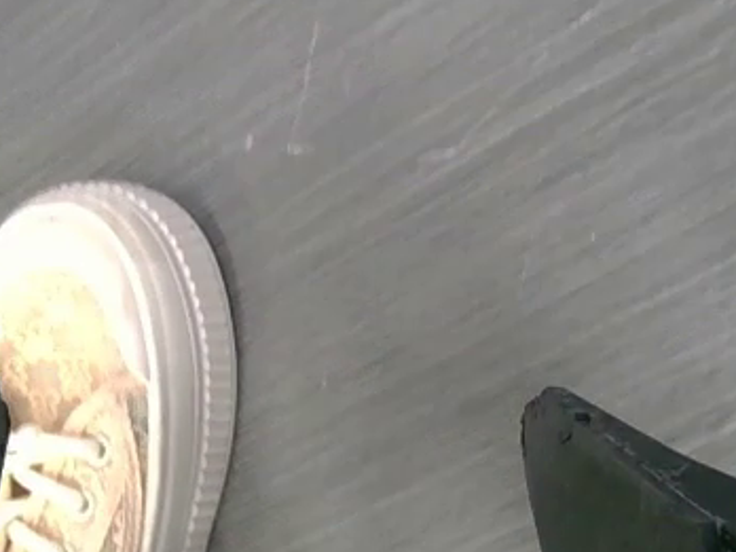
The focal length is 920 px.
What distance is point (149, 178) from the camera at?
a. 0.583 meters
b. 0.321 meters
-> b
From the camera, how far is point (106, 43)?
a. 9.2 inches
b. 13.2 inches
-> b
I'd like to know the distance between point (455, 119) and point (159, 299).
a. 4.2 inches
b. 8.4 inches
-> a
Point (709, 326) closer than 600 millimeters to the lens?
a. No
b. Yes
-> b
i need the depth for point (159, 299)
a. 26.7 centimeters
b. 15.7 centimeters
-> a
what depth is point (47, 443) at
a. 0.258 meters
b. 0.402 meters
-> a
